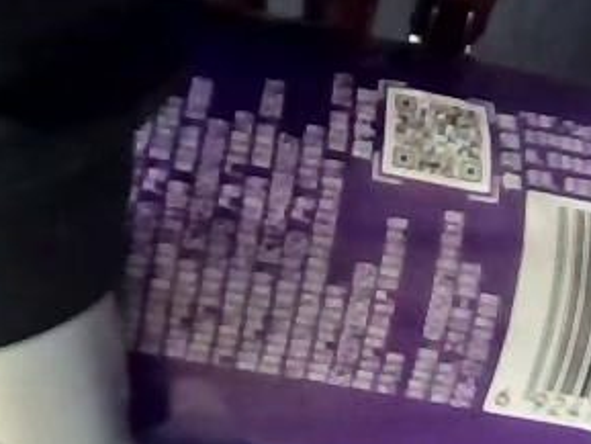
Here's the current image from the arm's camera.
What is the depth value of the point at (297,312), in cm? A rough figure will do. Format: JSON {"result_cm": 8}
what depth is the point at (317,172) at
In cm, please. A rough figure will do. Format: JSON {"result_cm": 8}
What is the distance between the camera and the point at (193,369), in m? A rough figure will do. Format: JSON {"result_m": 0.08}
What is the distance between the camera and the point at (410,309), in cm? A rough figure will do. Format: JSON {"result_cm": 8}
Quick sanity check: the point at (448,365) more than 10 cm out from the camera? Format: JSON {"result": false}
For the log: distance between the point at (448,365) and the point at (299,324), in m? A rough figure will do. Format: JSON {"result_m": 0.02}
